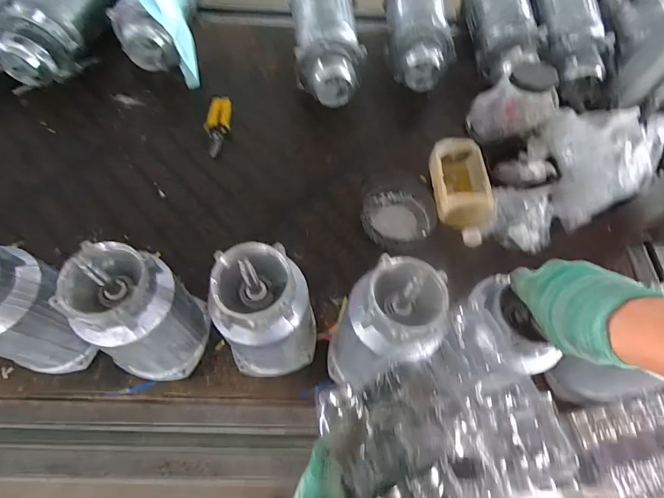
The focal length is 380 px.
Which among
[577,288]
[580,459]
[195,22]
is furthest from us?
[195,22]

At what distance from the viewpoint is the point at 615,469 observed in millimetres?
518

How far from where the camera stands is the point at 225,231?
0.698m

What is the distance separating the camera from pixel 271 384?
1.989ft

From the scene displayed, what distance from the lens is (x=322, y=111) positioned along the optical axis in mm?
838

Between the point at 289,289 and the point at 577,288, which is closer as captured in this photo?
the point at 577,288

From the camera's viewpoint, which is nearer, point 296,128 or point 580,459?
point 580,459

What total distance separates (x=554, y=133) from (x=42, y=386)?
0.980 metres

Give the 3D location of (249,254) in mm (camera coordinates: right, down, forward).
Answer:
(-95, 6, 438)

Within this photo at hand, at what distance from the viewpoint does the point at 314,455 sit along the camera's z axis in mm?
282

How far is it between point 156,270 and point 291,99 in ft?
1.781

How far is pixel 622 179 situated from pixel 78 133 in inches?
41.71

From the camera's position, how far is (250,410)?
1.855ft

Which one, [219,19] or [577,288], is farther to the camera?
[219,19]

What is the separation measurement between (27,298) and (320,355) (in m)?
0.385

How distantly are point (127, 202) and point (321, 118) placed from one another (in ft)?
1.402

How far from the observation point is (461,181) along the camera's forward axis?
0.802 m

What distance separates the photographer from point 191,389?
56.7cm

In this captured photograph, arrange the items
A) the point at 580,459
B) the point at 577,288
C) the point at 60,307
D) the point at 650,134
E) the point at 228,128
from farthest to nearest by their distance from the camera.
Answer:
the point at 228,128
the point at 650,134
the point at 580,459
the point at 60,307
the point at 577,288

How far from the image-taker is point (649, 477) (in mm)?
516

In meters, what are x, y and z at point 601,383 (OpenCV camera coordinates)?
(0.386, 0.192, 0.545)

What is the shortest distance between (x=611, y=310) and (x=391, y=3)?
0.900 m

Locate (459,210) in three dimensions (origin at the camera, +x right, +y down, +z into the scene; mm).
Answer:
(228, -70, 682)
